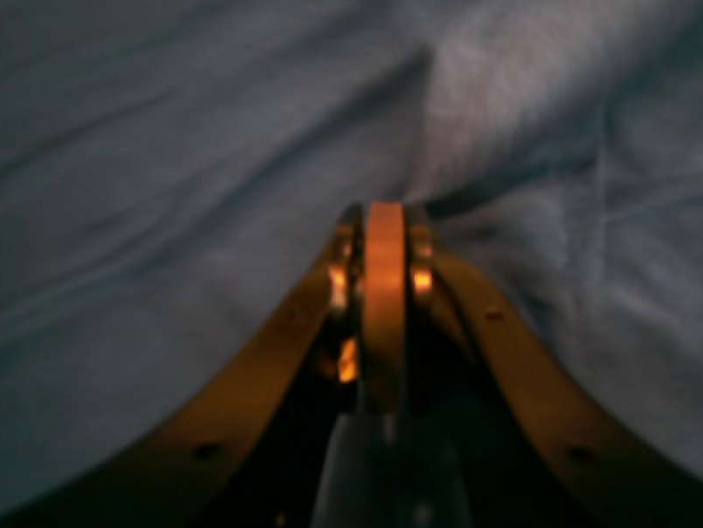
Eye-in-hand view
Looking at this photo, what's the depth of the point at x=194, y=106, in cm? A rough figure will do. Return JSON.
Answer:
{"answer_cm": 22}
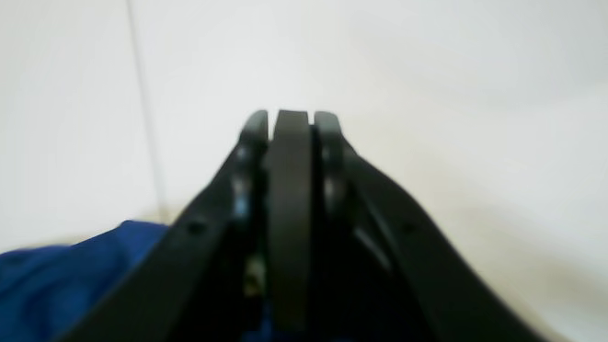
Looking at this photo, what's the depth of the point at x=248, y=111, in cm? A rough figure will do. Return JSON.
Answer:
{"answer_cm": 23}
